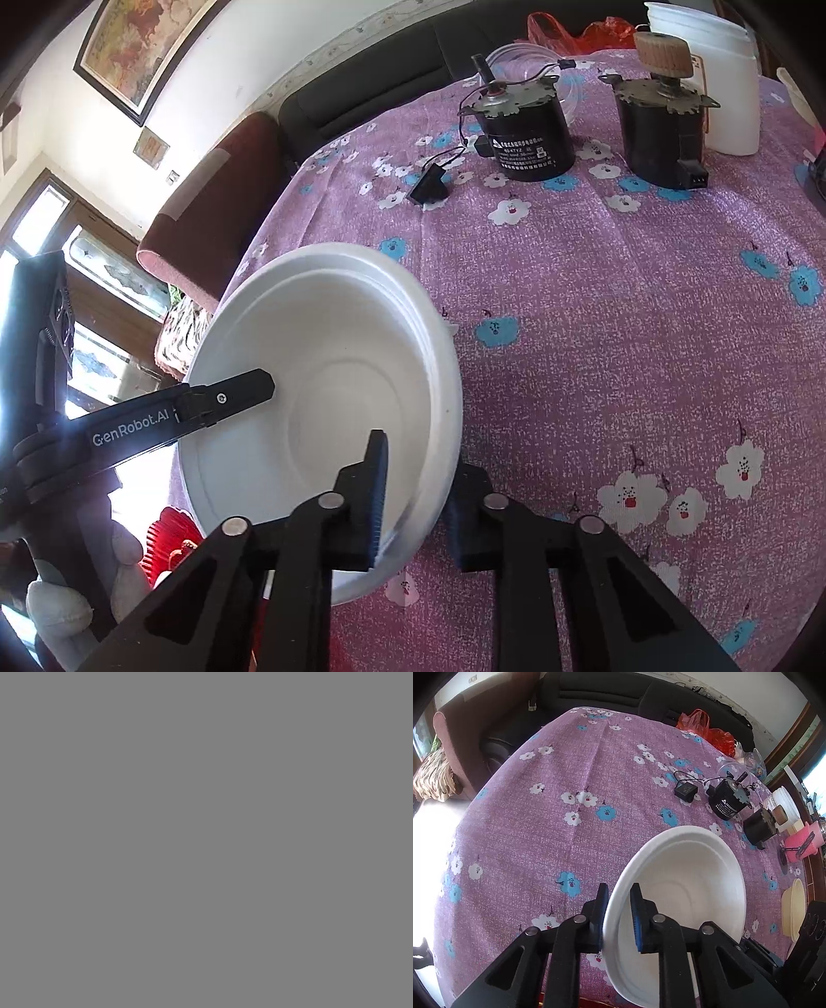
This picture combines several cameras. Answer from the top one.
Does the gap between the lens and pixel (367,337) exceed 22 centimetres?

no

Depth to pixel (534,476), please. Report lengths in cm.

~10.9 centimetres

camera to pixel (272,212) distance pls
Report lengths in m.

~0.402 metres

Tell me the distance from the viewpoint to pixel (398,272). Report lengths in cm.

~11.1 centimetres

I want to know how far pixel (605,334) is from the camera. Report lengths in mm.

~114 millimetres

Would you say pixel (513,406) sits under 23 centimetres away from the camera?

yes

